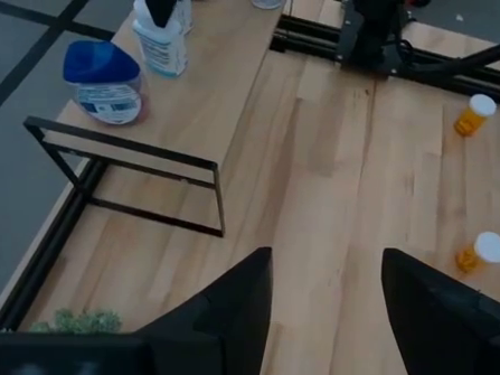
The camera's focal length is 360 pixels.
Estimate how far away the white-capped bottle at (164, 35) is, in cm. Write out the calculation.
Actual size ≈ 5.1 cm
Endpoints: (140, 43), (183, 29)
Apparent size = √((183 − 140)² + (43 − 29)²) = 45 px
Distance from the camera = focal length × actual size / apparent size = 360 × 5.1 / 45 = 40.8 cm
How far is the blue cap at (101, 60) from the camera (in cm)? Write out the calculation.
Actual size ≈ 3.8 cm
Endpoints: (101, 41), (101, 83)
Apparent size = 83 − 41 = 42 px
Distance from the camera = focal length × actual size / apparent size = 360 × 3.8 / 42 = 32.6 cm
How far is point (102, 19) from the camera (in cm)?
188.8
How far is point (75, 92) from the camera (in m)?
0.362
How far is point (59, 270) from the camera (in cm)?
47.1
